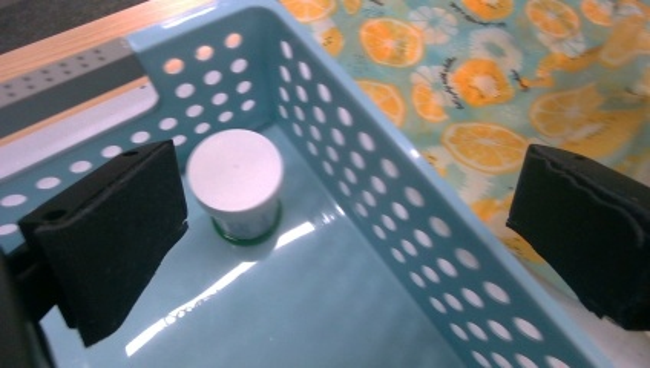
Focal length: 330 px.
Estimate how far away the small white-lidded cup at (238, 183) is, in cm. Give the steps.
Physical size ≈ 3.9 cm
Edge pixels: (206, 208), (279, 152)
Size in the image = sqrt((279 - 206)^2 + (208 - 152)^2) = 92 px
Distance from the camera = focal length * physical size / size in the image = 330 * 3.9 / 92 = 14.0 cm
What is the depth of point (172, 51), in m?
0.14
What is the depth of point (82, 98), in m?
0.13
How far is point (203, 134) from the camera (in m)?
0.19
